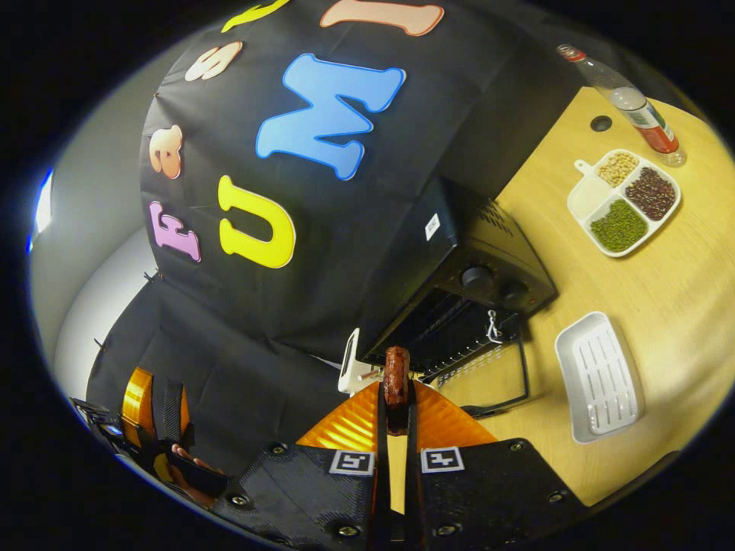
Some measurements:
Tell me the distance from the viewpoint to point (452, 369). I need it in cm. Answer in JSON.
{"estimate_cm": 43.6}
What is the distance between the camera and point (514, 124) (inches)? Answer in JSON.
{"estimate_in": 13.3}
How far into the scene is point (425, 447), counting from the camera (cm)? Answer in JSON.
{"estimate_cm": 6.8}
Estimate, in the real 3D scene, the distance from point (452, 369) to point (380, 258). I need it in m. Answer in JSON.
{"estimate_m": 0.382}
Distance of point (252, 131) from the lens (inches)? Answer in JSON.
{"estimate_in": 17.8}
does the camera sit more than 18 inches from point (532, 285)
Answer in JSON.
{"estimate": false}
